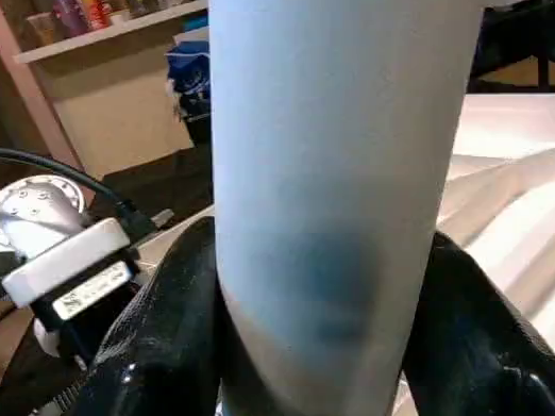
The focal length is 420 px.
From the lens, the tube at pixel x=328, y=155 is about 5.2 centimetres away.
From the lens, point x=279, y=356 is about 6.7 centimetres away.
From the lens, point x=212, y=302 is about 6.7 centimetres away.
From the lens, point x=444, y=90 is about 5.2 centimetres away.
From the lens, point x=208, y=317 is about 6.4 centimetres away.
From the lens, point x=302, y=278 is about 6.0 centimetres away.
